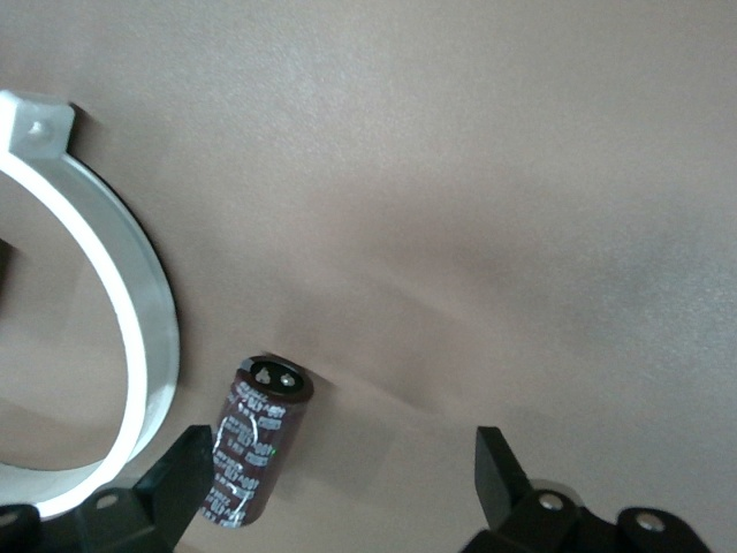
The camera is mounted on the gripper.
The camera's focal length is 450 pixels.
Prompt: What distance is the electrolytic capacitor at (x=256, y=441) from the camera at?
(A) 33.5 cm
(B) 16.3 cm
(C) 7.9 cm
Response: B

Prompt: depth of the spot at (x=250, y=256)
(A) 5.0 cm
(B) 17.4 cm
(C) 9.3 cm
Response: B

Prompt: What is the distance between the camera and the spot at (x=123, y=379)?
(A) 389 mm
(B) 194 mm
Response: B

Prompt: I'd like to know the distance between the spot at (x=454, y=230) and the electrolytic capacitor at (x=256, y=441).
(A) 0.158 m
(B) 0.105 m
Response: B

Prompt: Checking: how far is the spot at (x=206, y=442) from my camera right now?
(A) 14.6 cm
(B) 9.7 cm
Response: A

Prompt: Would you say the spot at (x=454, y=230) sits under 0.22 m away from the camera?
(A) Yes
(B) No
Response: A

